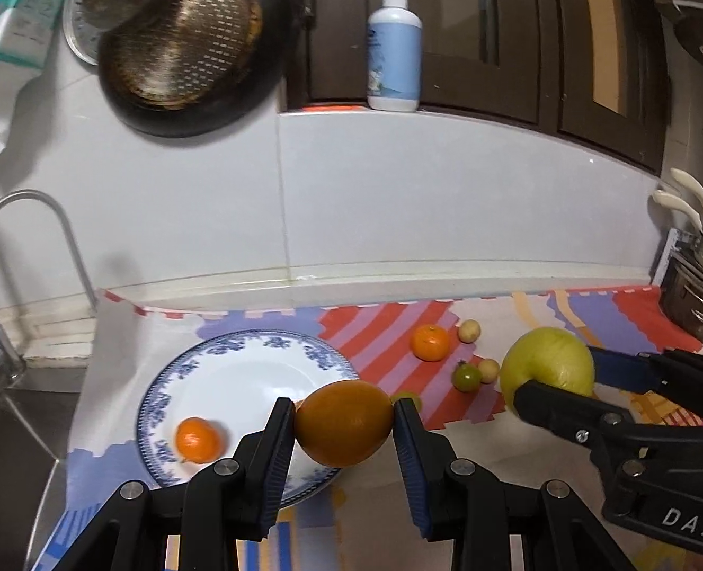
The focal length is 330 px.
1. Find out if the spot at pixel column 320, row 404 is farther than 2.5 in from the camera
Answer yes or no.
yes
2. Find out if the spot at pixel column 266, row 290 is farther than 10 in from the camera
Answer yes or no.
yes
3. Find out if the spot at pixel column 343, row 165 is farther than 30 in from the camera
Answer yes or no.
no
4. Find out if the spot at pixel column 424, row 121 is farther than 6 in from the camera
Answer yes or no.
yes
